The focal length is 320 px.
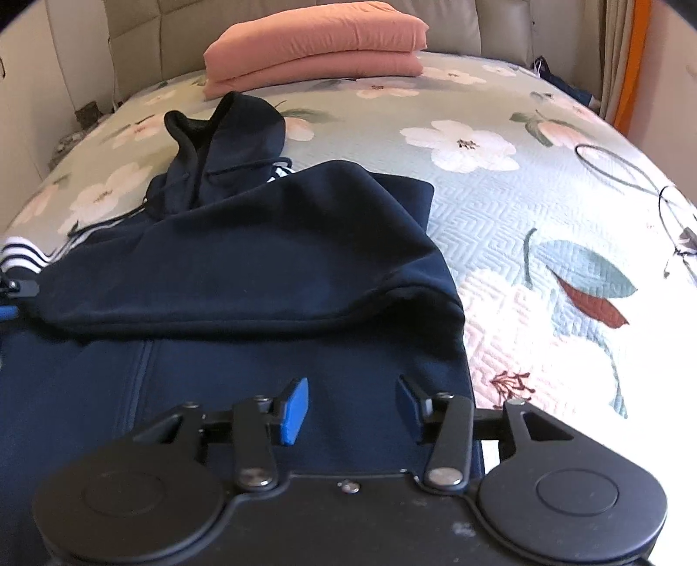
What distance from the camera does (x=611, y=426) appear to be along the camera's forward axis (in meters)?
0.181

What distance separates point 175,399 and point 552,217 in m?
0.442

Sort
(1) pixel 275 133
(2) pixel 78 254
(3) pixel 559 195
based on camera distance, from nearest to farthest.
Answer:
(2) pixel 78 254 < (3) pixel 559 195 < (1) pixel 275 133

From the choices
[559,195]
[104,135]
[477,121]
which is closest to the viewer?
[559,195]

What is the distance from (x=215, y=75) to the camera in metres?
0.655

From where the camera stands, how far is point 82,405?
0.203 meters

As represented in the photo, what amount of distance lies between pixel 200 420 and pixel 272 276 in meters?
0.212

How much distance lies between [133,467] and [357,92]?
774 millimetres

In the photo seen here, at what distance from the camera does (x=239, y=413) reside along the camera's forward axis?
0.084m

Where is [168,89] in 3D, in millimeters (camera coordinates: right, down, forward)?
(-710, -842, 905)

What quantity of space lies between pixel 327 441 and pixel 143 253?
0.287 m

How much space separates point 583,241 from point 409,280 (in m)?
0.261

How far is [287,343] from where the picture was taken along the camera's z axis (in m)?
0.241

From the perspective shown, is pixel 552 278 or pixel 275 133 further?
pixel 275 133

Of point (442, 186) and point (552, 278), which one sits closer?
point (552, 278)

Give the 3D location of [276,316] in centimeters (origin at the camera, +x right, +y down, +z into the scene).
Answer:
(-5.9, 0.9, 25.3)

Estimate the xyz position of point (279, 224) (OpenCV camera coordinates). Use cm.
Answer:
(-7.1, -8.1, 30.8)

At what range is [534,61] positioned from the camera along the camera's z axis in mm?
1033

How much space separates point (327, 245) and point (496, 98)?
27.61 inches

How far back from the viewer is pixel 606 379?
0.207m

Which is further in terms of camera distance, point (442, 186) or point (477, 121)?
point (477, 121)

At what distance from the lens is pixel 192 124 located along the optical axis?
1.442ft

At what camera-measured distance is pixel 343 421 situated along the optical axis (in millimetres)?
203
